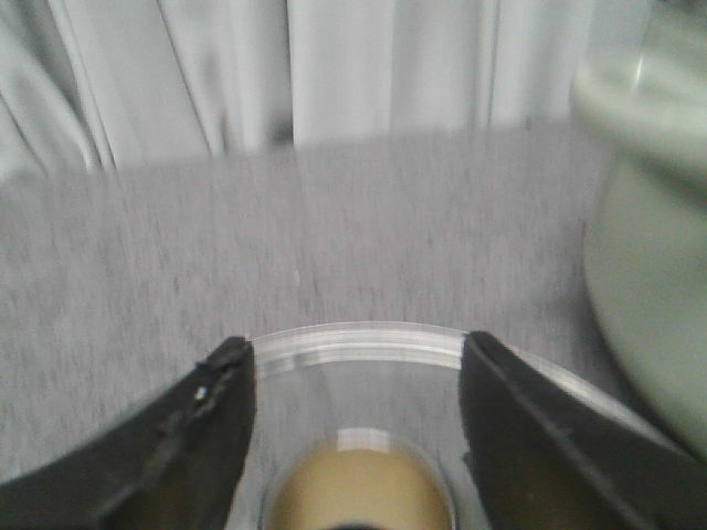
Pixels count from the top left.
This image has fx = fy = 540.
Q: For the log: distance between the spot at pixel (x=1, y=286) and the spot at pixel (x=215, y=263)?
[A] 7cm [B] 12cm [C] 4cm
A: B
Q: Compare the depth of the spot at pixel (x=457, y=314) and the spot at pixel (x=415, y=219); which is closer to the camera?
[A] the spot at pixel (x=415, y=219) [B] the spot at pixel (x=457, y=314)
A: B
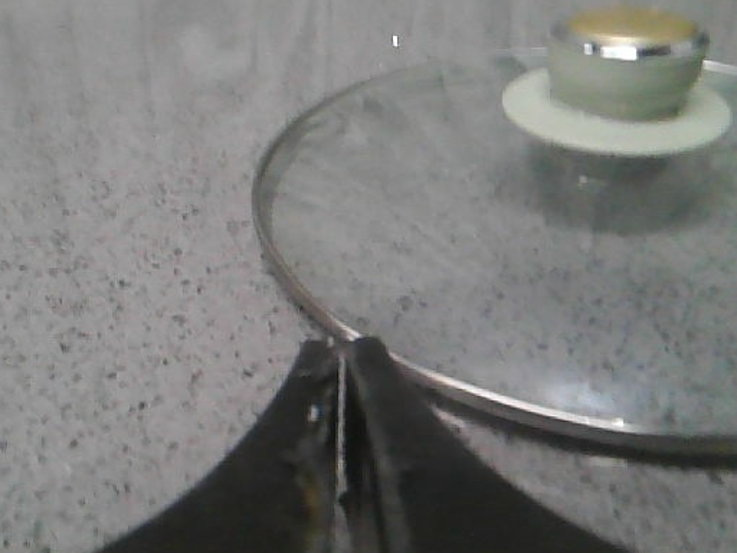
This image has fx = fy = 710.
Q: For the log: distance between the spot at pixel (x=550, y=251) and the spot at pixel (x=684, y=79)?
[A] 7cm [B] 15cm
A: A
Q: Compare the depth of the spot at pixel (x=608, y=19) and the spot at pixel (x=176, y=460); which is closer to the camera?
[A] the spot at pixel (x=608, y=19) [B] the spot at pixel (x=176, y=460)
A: B
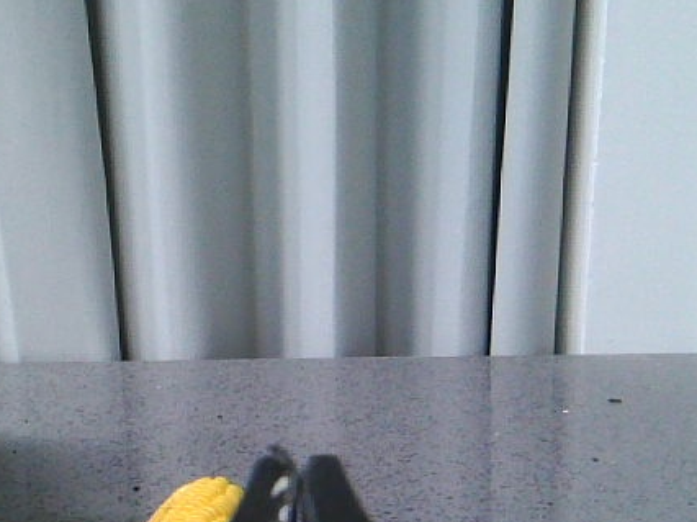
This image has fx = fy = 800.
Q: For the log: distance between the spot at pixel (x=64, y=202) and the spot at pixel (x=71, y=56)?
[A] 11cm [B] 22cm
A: A
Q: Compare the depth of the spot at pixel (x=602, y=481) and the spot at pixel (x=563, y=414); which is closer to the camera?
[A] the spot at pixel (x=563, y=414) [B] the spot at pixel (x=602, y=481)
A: B
